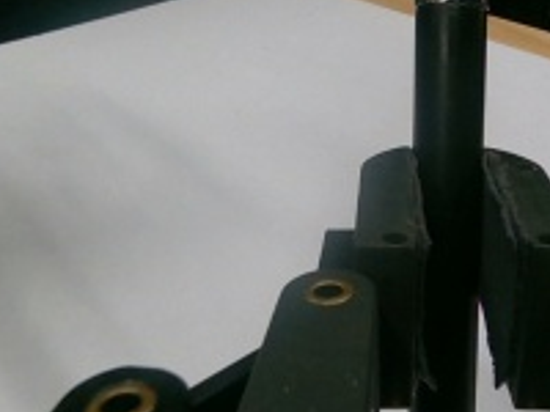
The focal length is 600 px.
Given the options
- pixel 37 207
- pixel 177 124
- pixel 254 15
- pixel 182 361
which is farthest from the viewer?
pixel 254 15

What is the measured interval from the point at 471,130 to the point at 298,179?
9.43 inches

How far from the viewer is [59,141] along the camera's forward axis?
1.248 ft

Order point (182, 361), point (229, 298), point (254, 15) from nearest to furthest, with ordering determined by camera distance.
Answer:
point (182, 361)
point (229, 298)
point (254, 15)

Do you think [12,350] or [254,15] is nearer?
[12,350]

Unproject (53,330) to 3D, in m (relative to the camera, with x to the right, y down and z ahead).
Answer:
(-0.083, 0.048, 0.255)

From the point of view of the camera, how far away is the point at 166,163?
0.35m

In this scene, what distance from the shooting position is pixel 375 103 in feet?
1.25

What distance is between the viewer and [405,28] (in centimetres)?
48.2

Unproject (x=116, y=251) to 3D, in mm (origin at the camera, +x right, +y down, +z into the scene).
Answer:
(-69, 20, 290)

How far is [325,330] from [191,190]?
264 millimetres

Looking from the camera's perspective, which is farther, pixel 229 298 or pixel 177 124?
pixel 177 124

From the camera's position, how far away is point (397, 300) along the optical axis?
7.1cm

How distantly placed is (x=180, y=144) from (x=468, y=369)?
0.968 feet

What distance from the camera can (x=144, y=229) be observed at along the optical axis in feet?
0.99

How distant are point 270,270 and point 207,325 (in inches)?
1.44

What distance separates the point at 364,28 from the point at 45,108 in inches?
9.66

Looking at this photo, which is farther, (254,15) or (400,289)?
(254,15)

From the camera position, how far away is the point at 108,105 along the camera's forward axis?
16.26 inches

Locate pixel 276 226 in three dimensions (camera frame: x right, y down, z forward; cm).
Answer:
(0.2, 1.0, 29.0)

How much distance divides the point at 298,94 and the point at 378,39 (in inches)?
4.41

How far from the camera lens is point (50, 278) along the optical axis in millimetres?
281

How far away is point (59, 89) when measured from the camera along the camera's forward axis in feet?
1.44
